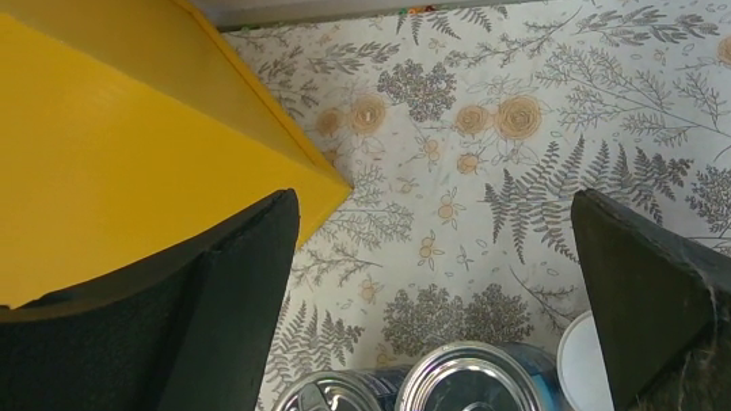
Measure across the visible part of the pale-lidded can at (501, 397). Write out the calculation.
Real size ~ 9.1 cm
Edges: (398, 397), (562, 397)
Size in pixels = 562 - 398 = 164 px
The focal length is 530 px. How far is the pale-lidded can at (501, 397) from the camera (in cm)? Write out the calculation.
Depth = focal length * real size / size in pixels = 530 * 9.1 / 164 = 29.4 cm
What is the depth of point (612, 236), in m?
0.117
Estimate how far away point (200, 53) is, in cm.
46.8
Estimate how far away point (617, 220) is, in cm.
11.6
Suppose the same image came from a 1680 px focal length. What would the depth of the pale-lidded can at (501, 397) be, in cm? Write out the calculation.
Depth = focal length * real size / size in pixels = 1680 * 9.1 / 164 = 93.2 cm
